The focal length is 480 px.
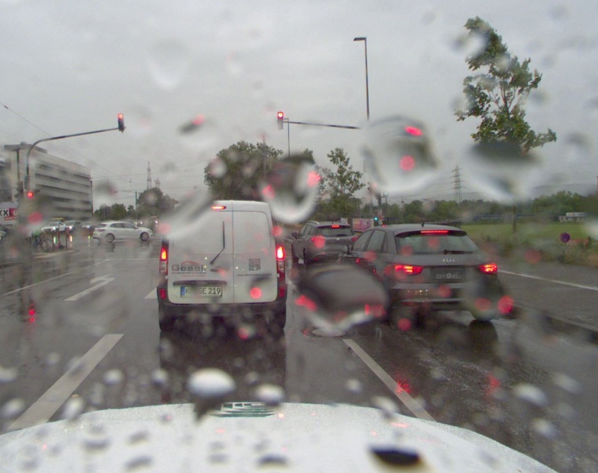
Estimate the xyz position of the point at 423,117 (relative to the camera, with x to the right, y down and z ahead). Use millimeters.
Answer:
(5577, -5474, 23502)

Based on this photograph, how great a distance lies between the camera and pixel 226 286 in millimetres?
6197

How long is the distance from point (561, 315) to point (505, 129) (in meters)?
11.7

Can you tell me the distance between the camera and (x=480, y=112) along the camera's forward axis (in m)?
18.4

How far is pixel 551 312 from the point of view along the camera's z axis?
7.62m

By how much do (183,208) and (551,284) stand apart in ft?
24.5

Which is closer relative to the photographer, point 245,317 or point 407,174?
point 245,317

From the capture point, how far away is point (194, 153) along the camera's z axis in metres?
6.08

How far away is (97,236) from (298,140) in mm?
16681

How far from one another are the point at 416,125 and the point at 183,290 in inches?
776

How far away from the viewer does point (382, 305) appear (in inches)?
289

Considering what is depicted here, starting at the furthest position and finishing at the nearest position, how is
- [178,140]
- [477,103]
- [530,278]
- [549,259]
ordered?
[477,103], [549,259], [530,278], [178,140]

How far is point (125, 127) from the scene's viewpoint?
22.4 meters

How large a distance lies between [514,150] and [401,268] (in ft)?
41.7

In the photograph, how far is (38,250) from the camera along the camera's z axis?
22.9 m

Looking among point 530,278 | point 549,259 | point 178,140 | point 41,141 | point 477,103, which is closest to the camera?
point 178,140

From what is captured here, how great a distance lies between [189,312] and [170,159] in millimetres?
1964

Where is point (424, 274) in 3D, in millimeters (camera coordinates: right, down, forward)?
(1632, 503, 6935)

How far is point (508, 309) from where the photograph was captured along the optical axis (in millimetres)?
7070

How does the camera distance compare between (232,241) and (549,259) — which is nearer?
(232,241)

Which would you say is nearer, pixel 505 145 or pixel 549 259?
pixel 549 259

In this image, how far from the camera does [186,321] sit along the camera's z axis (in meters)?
6.11

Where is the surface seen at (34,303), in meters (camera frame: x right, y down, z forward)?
(-12.81, 3.20, 21.81)
